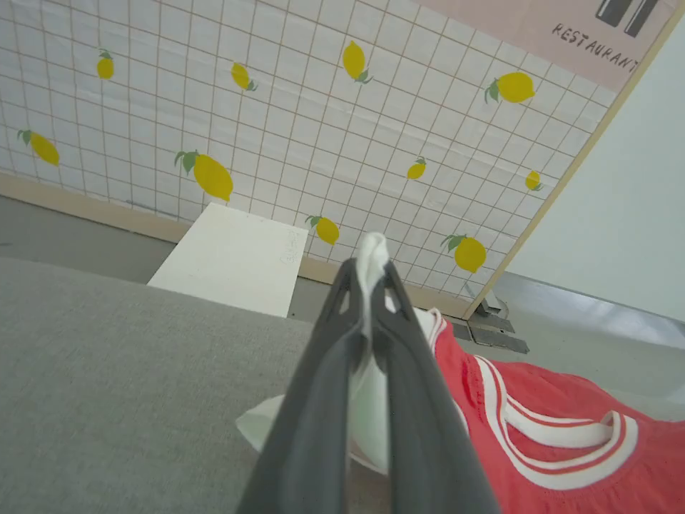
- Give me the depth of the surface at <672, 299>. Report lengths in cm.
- 107.9 centimeters
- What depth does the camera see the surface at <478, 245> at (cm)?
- 78.2 centimeters
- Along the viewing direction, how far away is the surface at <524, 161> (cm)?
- 66.0 centimeters
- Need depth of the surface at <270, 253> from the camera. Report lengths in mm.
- 686 millimeters
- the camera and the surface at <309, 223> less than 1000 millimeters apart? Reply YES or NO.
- YES
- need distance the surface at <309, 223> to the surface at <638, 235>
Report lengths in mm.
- 938 millimeters
